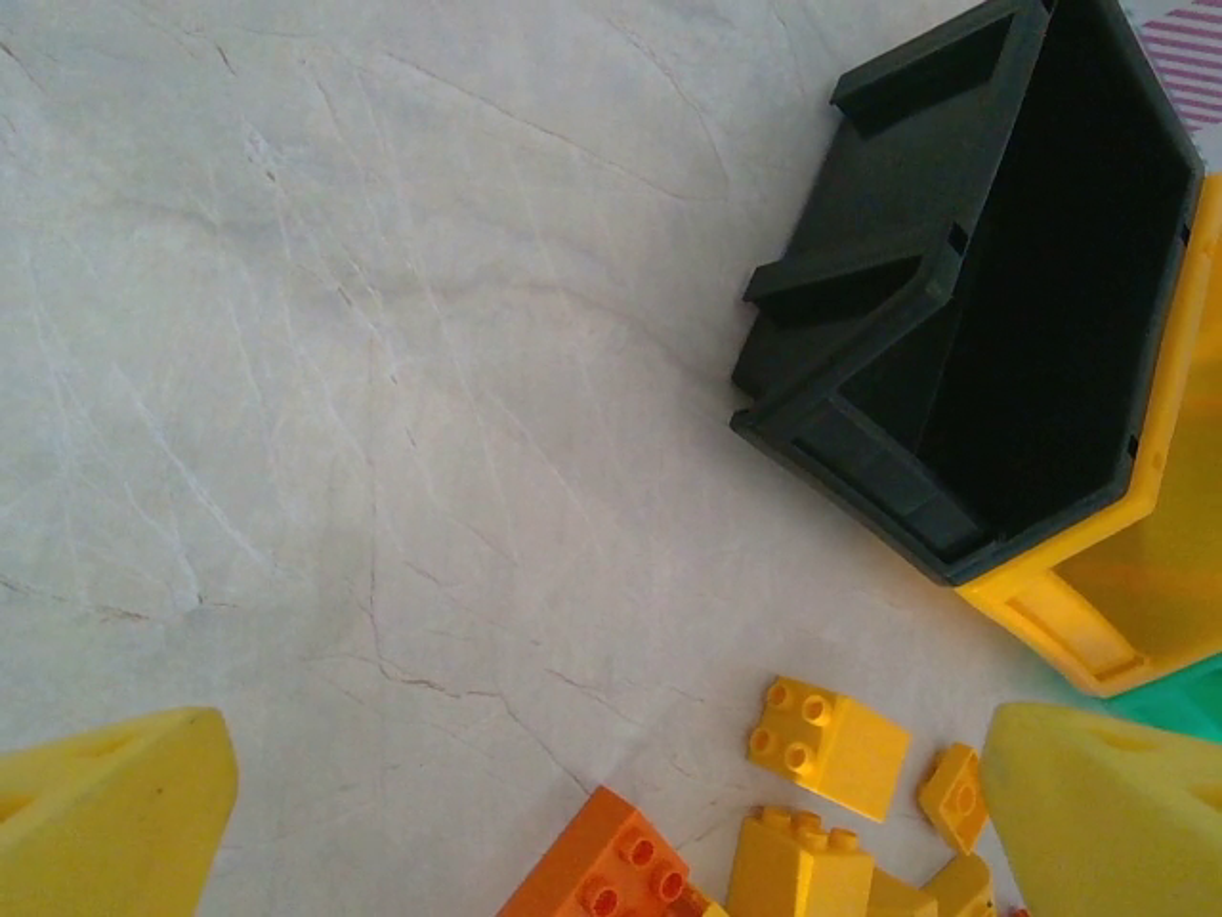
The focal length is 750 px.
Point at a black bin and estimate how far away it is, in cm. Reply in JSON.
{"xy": [951, 344], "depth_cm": 31.8}
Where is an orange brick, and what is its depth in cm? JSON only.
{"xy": [608, 868], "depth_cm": 20.6}
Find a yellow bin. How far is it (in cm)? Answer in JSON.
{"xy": [1114, 600], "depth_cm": 33.4}
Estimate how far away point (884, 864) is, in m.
0.298
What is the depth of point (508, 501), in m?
0.212
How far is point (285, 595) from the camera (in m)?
0.180
